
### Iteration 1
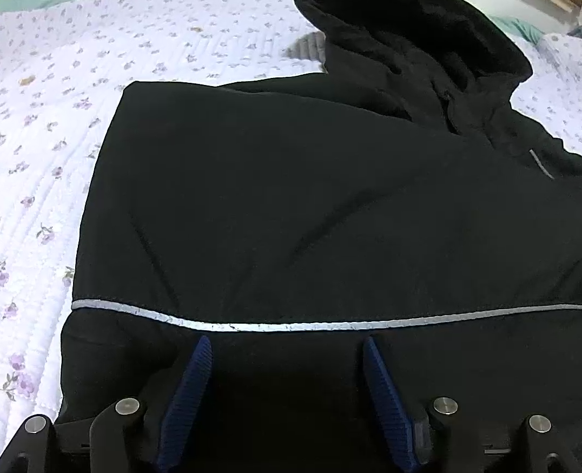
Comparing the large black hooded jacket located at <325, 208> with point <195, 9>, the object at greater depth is point <195, 9>.
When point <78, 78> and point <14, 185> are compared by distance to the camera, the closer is point <14, 185>.

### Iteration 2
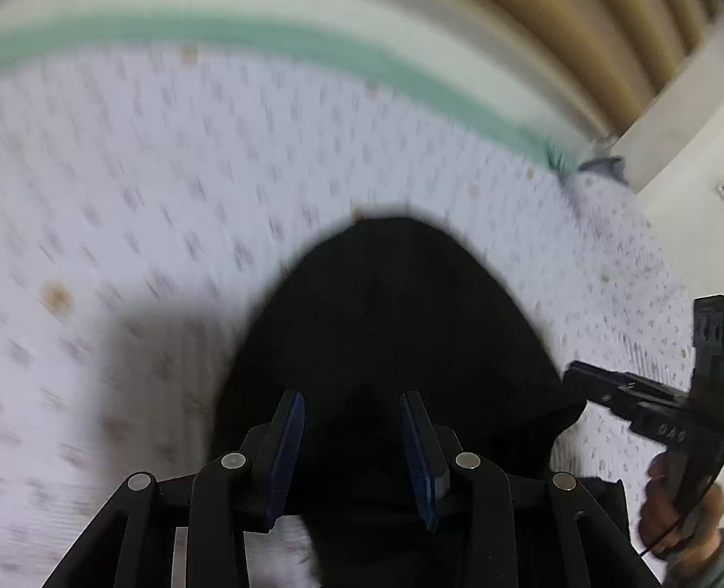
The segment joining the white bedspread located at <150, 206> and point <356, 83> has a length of 32.8 centimeters.

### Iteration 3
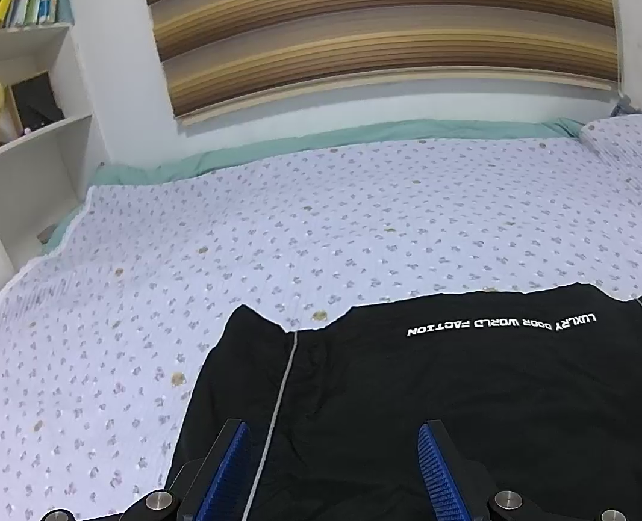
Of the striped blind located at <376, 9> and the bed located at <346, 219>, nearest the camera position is the bed.
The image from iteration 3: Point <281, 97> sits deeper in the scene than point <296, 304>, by 50.5 centimeters.
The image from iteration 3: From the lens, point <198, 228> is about 78.7 centimeters away.
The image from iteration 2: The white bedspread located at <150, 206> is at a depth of 18.5 centimeters.
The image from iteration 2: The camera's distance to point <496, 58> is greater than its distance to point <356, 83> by 8.3 centimeters.
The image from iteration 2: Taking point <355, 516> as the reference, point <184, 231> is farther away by 4.9 centimeters.
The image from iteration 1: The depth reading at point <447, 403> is 7.1 centimeters.
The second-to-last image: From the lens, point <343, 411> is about 17.6 centimeters away.
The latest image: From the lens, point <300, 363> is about 31.3 centimeters away.
